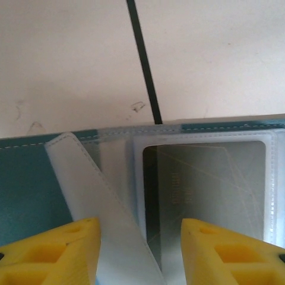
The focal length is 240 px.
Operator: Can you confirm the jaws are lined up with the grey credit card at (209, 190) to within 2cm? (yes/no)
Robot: No.
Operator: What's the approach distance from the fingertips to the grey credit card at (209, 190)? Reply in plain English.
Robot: 1.9cm ahead.
